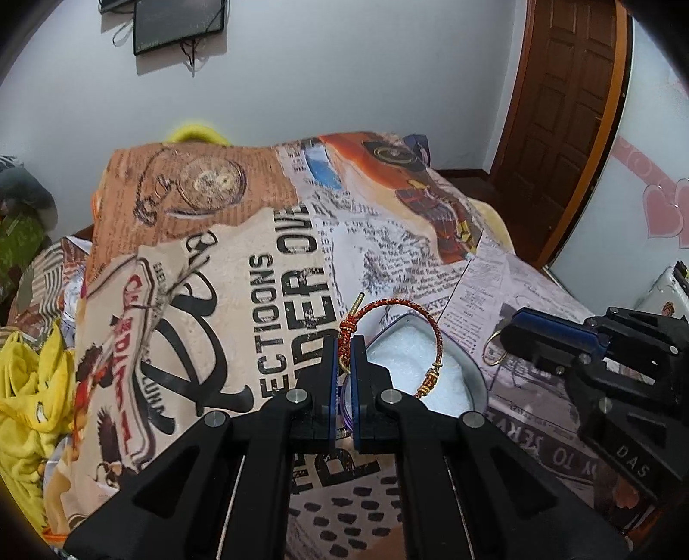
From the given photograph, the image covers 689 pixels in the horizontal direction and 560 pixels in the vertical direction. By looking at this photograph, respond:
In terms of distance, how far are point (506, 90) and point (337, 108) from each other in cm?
137.5

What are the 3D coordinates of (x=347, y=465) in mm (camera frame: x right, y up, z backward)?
(1, -127, -147)

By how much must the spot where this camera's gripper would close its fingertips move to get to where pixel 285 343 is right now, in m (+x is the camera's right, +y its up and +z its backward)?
(-0.048, -0.018, -0.076)

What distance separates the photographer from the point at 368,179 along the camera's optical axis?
513 millimetres

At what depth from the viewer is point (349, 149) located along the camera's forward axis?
57.8cm

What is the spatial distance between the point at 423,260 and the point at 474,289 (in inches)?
2.65

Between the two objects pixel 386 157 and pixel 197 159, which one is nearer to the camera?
pixel 197 159

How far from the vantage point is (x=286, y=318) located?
219 mm

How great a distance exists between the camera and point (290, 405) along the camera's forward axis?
74 mm

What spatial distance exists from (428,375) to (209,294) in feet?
0.625

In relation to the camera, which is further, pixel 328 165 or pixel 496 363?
pixel 328 165

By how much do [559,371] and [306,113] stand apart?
138.1 centimetres

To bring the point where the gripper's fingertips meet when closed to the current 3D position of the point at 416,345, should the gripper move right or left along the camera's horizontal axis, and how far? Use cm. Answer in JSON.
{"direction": "right", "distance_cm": 5.4}

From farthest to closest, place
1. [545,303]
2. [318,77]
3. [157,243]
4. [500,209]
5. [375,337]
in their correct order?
[500,209], [318,77], [157,243], [545,303], [375,337]

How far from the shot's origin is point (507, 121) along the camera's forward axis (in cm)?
146.9

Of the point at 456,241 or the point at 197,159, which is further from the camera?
the point at 197,159

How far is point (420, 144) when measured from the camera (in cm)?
124.6

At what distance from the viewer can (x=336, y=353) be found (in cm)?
10.8

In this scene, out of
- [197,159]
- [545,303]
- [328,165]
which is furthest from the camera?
[328,165]

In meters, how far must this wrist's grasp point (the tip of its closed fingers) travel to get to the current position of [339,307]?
0.101

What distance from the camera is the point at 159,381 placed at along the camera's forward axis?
0.150 meters

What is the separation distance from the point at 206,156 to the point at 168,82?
0.839m

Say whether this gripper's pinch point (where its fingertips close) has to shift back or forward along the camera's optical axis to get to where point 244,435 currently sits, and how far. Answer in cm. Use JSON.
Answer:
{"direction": "back", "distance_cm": 6.7}

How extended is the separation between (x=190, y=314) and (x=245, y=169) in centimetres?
34.4

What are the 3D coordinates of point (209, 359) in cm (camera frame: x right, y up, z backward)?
(-10.7, -6.4, -18.1)

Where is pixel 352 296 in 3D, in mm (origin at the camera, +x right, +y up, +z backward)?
(6, -16, -238)

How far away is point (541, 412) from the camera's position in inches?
6.11
